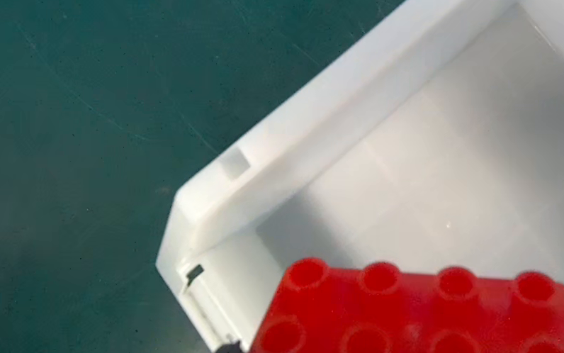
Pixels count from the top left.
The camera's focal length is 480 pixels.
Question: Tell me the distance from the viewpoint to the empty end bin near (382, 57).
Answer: I'd estimate 130 millimetres.

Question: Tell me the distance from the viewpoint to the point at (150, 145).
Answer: I'd estimate 231 millimetres.

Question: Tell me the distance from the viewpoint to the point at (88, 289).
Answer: I'd estimate 235 millimetres.

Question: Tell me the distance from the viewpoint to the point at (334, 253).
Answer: I'd estimate 205 millimetres.

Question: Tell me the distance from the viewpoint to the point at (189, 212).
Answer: I'd estimate 144 millimetres.

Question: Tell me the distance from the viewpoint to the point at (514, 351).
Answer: I'd estimate 82 millimetres.

